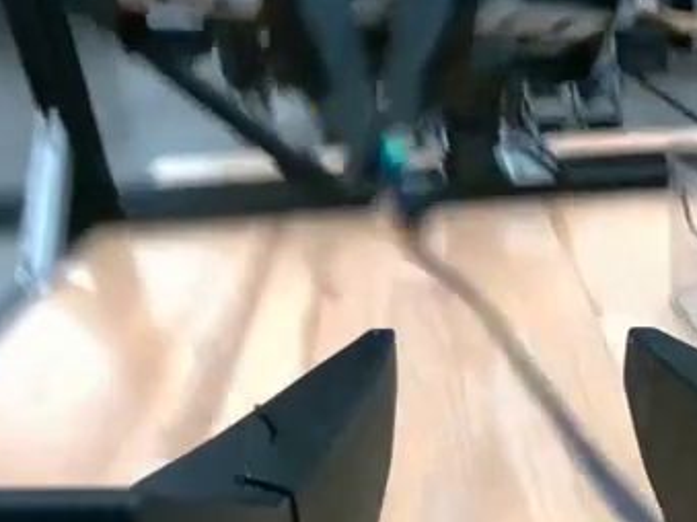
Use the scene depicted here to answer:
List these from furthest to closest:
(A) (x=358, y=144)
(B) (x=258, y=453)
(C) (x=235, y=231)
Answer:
1. (C) (x=235, y=231)
2. (A) (x=358, y=144)
3. (B) (x=258, y=453)

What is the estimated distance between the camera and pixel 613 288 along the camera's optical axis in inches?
17.98

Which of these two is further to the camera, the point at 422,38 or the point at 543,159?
the point at 543,159

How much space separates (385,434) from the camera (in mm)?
95

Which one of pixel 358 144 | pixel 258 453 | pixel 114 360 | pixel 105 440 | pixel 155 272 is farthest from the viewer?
pixel 155 272

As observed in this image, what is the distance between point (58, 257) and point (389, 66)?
473 mm

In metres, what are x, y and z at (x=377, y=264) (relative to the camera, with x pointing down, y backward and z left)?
(0.002, -0.538, -0.025)

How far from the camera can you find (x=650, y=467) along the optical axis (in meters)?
0.091

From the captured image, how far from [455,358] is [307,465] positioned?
0.357 metres

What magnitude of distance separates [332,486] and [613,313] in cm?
40.3

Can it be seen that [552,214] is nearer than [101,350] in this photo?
No

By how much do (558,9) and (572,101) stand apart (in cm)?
200.2

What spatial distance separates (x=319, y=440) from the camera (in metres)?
0.069

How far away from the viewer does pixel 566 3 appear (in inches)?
9.02

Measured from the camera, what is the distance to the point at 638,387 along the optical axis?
96 millimetres

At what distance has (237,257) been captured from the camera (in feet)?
1.891

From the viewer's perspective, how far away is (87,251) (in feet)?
2.050

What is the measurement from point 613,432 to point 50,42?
1.760ft

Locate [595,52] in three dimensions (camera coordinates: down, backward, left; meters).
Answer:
(-0.079, -0.239, -0.094)

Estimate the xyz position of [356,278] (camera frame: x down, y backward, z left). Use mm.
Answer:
(13, -521, -8)

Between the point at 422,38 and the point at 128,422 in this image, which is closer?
the point at 422,38

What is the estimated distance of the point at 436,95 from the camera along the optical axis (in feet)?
0.717

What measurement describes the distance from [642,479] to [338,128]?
230mm
